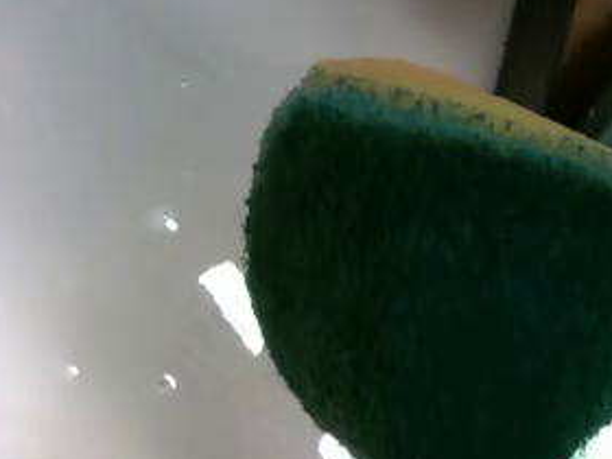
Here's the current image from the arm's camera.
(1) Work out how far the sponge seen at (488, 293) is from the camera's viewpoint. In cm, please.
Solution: 6.8 cm
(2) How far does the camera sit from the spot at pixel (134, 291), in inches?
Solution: 9.7 in
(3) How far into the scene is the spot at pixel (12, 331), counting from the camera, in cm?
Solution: 25.3 cm
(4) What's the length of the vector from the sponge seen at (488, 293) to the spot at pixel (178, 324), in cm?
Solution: 19.1 cm
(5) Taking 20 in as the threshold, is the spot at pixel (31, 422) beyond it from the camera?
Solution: No
